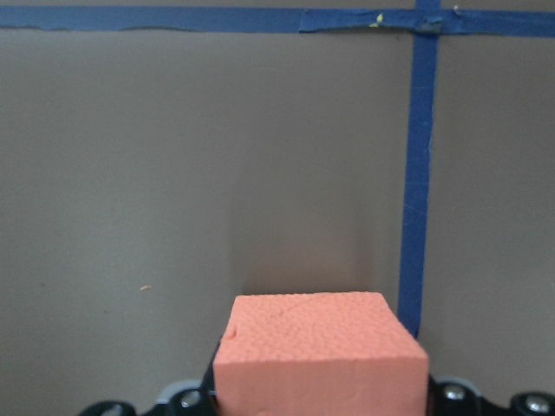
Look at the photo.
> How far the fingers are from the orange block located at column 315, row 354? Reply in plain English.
From the end effector fingertips to the orange block located at column 315, row 354 it is 2.1 in.
